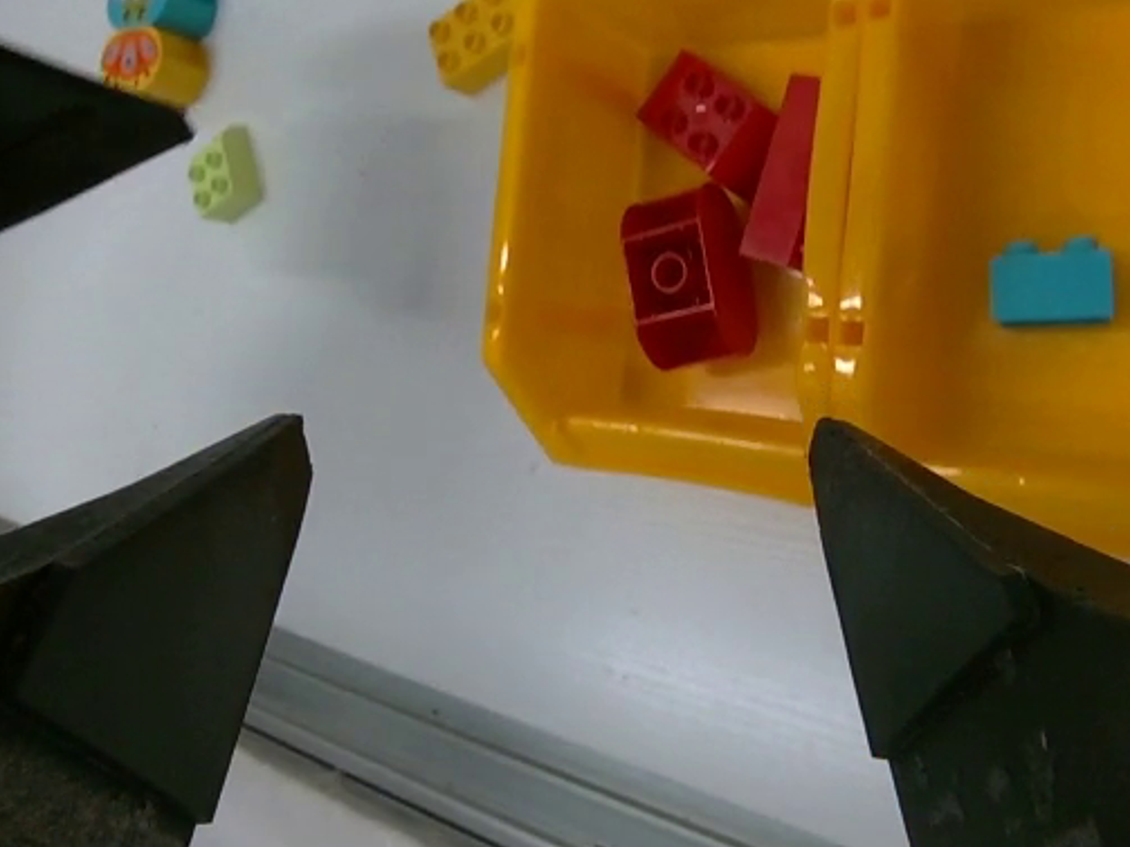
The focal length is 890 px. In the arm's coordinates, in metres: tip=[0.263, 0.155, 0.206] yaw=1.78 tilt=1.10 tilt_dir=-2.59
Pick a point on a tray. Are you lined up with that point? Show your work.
Tray: pixel (508, 243)
Spot straight below the gripper: (877, 436)
Error right in the image ≈ -0.097 m
Error up in the image ≈ 0.064 m
Image right, in the arm's axes = (cos(yaw), sin(yaw)) = (cos(1.78), sin(1.78)) = (-0.208, 0.978)
Image up, in the arm's axes = (-sin(yaw), cos(yaw)) = (-0.978, -0.208)
Move = error right * image right + error up * image up = -0.097 * (-0.208, 0.978) + 0.064 * (-0.978, -0.208) = (-0.042, -0.108) m
New position = tip + move = (0.263, 0.155) + (-0.042, -0.108) = (0.221, 0.047) m
Distance to move = sqrt((-0.042)^2 + (-0.108)^2) = 0.116 m
Lined up (within 0.02 m)? 0.116 >= 0.02, so no
